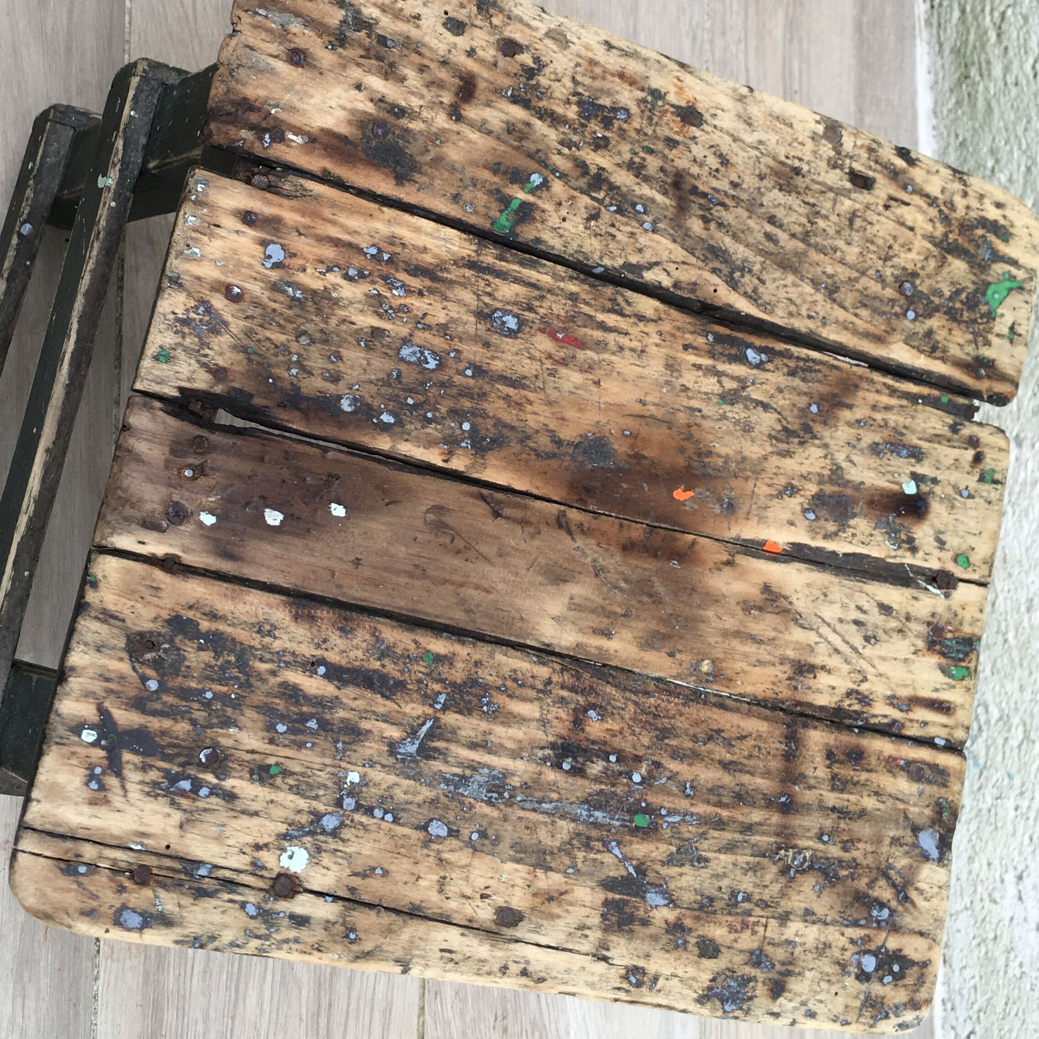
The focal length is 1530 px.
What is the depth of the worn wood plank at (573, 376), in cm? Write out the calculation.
Edges: (166, 266), (1002, 502)
True size ~ 33.5 cm
Apparent size = sqrt((1002 - 166)**2 + (502 - 266)**2) = 869 px
Distance = focal length * true size / apparent size = 1530 * 33.5 / 869 = 59.0 cm
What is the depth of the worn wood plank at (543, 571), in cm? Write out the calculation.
Edges: (114, 471), (976, 665)
True size ~ 33.6 cm
Apparent size = sqrt((976 - 114)**2 + (665 - 471)**2) = 884 px
Distance = focal length * true size / apparent size = 1530 * 33.6 / 884 = 58.2 cm
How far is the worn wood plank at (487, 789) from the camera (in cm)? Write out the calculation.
Edges: (48, 729), (938, 937)
True size ~ 34.0 cm
Apparent size = sqrt((938 - 48)**2 + (937 - 729)**2) = 914 px
Distance = focal length * true size / apparent size = 1530 * 34.0 / 914 = 56.9 cm
